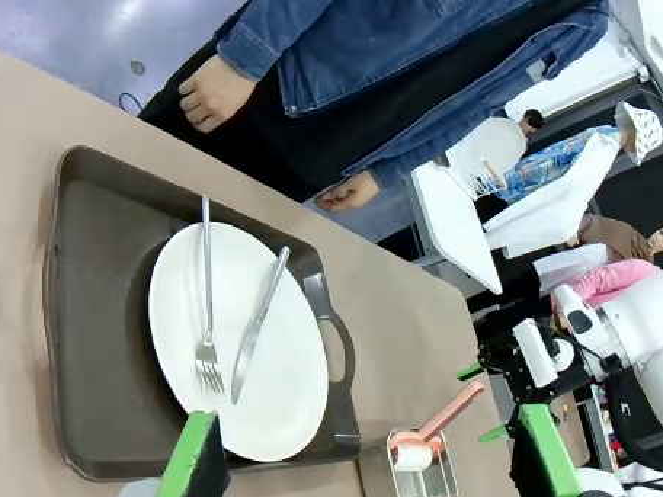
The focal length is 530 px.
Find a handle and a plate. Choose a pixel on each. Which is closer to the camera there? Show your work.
Handle: pixel (474, 387), depth ≈ 67.5 cm
Plate: pixel (274, 420), depth ≈ 52.2 cm
Comparison: 52.2 < 67.5
Closer: plate
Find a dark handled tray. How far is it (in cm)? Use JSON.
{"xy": [119, 416], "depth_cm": 38.4}
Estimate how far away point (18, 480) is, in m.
0.287
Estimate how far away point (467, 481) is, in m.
0.908
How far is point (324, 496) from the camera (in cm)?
56.4
